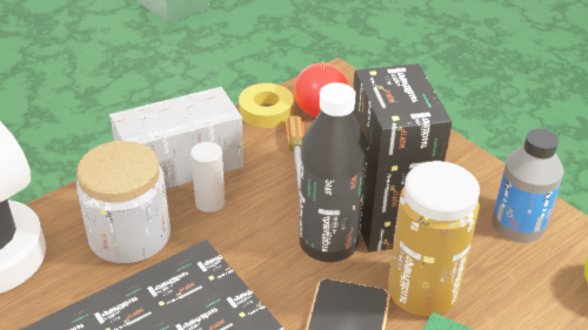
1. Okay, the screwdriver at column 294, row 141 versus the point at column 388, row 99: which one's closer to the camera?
The point at column 388, row 99.
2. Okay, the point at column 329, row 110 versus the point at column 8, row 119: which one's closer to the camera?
The point at column 329, row 110.
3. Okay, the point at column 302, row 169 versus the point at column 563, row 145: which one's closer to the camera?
The point at column 302, row 169.
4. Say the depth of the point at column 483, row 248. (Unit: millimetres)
796 mm.
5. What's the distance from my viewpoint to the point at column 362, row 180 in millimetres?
729 mm.
